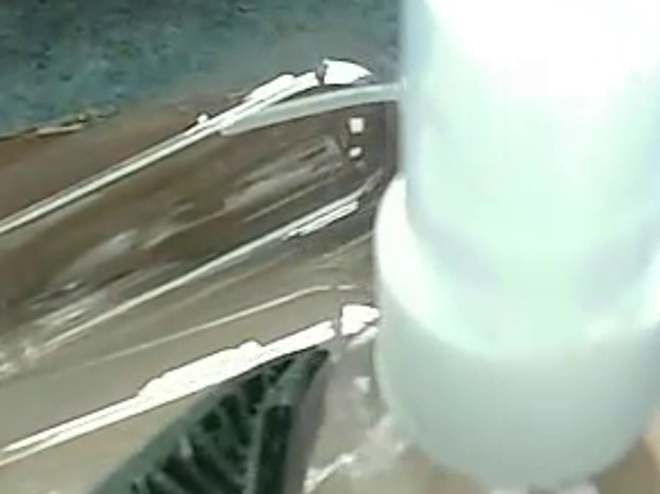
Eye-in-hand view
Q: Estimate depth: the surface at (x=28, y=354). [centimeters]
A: 20.5 centimeters.
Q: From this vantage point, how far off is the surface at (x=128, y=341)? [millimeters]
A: 207 millimeters.
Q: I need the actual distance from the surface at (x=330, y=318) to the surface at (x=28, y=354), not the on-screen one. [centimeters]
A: 5.7 centimeters.
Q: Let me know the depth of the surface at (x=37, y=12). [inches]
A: 11.0 inches.
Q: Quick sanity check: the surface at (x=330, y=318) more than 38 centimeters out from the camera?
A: No.
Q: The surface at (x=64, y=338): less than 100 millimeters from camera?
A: No.
